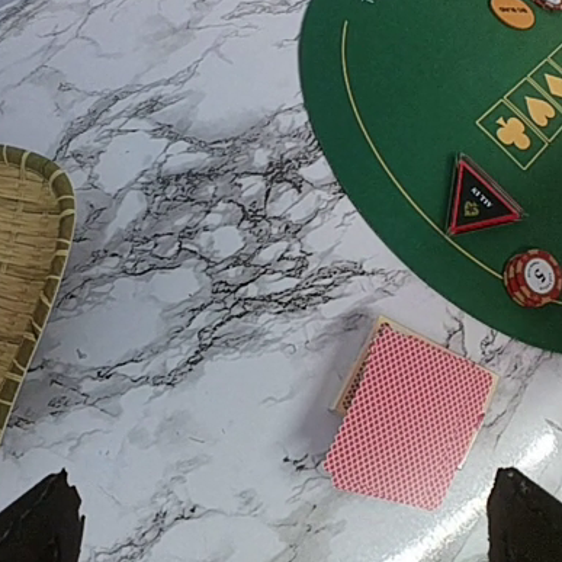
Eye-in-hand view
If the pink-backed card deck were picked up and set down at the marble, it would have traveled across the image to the left.
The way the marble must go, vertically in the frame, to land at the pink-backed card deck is down.
